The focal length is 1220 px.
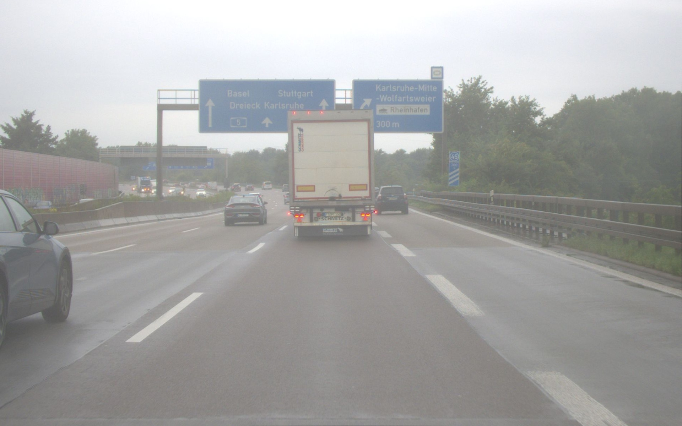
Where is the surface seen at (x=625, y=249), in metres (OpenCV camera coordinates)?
(6.08, 0.86, 25.82)

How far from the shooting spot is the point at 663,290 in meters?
18.5

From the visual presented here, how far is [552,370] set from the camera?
10548 mm

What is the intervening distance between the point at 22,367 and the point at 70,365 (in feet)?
1.35

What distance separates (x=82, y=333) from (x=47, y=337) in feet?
1.42

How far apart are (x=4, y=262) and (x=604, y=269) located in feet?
47.4

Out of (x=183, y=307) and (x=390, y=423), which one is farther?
(x=183, y=307)

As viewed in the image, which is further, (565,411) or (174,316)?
(174,316)

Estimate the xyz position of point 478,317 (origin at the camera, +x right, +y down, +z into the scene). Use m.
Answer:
(1.69, 1.31, 14.72)

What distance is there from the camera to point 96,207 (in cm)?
5462

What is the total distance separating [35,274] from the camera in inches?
486

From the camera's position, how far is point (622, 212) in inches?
1091

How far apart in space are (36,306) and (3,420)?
4621 mm

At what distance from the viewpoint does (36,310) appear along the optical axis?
1260cm

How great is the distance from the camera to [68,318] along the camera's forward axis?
15.0 m

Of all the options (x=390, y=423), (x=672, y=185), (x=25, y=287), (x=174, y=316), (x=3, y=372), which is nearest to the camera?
(x=390, y=423)

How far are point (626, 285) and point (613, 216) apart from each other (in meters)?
10.0

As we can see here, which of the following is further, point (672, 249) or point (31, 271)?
point (672, 249)

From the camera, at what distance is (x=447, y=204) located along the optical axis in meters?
72.2

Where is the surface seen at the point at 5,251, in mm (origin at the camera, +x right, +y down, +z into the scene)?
(-3147, 403, 11478)

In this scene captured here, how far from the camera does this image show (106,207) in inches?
2403

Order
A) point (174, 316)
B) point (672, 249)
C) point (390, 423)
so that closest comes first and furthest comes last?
point (390, 423), point (174, 316), point (672, 249)

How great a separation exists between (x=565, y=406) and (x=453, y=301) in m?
8.47
